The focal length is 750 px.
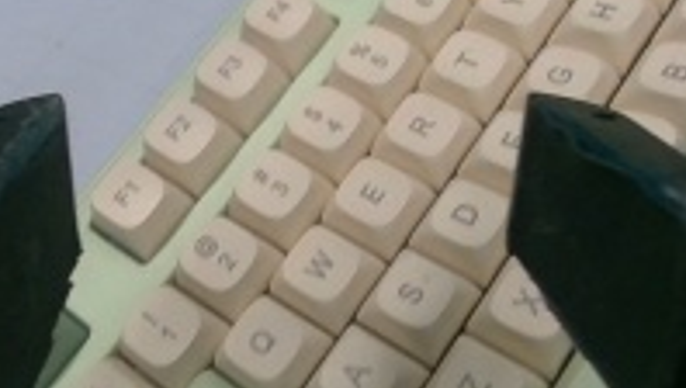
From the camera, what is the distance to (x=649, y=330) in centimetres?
8.5

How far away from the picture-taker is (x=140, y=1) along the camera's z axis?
0.835 feet

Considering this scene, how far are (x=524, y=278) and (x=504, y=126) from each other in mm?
34

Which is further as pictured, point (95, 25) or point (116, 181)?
point (95, 25)

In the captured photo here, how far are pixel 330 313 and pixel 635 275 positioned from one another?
0.234 feet

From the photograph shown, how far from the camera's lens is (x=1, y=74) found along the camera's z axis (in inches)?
9.98

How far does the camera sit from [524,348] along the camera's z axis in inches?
5.37

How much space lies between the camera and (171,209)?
164 mm

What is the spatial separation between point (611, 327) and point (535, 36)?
0.094 meters

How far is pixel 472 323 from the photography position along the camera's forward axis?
14.2 cm

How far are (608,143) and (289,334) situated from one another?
0.074 m

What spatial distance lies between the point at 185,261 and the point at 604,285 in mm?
88

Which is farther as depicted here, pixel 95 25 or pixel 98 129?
pixel 95 25

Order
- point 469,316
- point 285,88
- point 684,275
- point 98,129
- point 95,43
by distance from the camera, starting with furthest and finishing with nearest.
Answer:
1. point 95,43
2. point 98,129
3. point 285,88
4. point 469,316
5. point 684,275

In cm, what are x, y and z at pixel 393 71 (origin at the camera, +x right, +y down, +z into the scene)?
(1.0, -2.7, 16.8)

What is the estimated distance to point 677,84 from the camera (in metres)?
0.155

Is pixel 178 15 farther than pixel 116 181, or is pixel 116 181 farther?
pixel 178 15

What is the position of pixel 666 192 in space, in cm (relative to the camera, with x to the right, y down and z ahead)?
(3.3, 0.0, 8.2)

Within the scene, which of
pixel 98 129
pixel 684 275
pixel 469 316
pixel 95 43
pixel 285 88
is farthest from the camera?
pixel 95 43

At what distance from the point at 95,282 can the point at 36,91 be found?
108 mm

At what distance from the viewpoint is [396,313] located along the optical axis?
0.468 feet

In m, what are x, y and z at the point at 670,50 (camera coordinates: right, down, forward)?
(0.065, -0.029, 0.160)

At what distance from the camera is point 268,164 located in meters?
0.161
